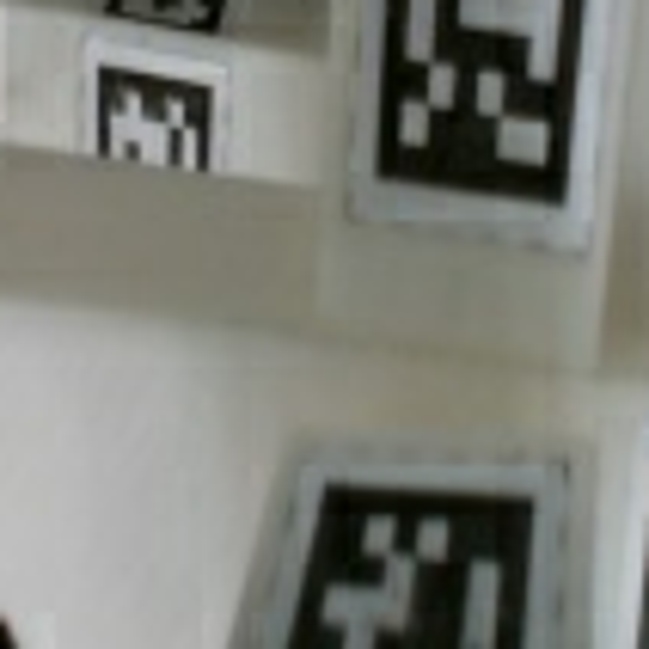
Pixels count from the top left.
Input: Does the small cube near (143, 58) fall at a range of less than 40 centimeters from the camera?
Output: yes
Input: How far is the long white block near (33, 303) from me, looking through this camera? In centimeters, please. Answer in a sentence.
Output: The long white block near (33, 303) appears at a camera distance of 10.5 centimeters.
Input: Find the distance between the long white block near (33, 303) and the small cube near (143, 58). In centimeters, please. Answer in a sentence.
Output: The 3D distance between the long white block near (33, 303) and the small cube near (143, 58) comes to 6.9 centimeters.
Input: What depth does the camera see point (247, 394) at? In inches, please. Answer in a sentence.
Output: Point (247, 394) sits 4.1 inches from the camera.
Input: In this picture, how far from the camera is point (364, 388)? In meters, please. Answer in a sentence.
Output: The distance between the lens and point (364, 388) is 0.103 meters.
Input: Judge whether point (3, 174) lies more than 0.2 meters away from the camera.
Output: no
